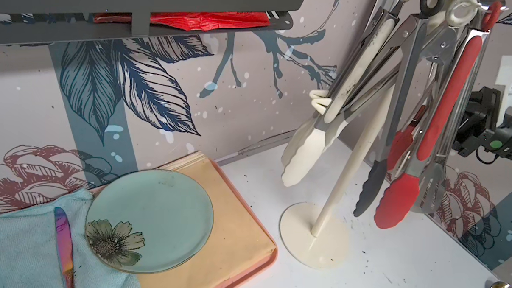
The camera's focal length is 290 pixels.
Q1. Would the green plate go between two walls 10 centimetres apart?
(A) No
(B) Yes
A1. (A)

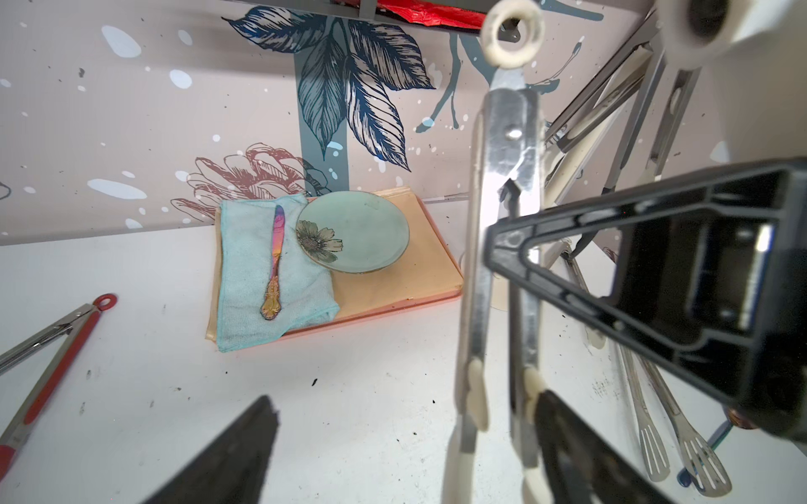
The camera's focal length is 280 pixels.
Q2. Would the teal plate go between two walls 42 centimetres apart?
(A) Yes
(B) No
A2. (A)

